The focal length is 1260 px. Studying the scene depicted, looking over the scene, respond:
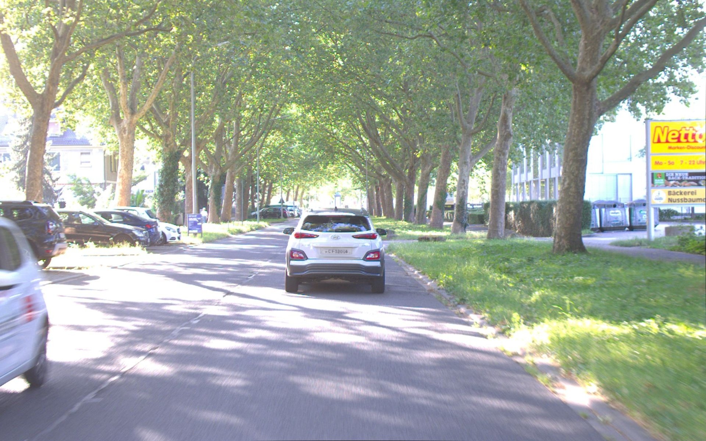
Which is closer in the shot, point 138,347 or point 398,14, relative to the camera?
point 138,347

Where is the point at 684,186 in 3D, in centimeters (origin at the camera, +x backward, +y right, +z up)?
(-4808, 1274, 112)

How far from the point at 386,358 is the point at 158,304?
314 inches

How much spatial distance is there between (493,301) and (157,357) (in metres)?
7.47

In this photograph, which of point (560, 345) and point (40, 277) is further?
point (560, 345)

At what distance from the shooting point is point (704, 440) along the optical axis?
7.58 metres

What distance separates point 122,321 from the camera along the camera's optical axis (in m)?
17.0

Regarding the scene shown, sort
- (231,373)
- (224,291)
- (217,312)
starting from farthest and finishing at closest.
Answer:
(224,291)
(217,312)
(231,373)

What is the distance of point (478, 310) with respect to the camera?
19.1 metres

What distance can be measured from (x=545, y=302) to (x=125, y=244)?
26.0 meters

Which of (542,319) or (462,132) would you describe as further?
(462,132)

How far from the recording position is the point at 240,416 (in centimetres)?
917

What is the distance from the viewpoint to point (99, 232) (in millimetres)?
42385

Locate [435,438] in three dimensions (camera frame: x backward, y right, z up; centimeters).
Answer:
(-843, 57, -148)

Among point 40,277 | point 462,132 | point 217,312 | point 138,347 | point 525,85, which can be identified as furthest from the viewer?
point 462,132

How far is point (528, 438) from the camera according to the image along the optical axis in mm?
8467

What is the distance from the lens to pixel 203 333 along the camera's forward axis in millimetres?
15370

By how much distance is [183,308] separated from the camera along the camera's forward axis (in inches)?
766

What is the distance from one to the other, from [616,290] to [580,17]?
20259 millimetres

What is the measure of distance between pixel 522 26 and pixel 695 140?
12349 millimetres

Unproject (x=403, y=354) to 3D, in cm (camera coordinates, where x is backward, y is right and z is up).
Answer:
(-1333, 56, -145)

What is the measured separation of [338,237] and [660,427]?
13693 millimetres

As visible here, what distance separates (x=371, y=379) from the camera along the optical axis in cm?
1133
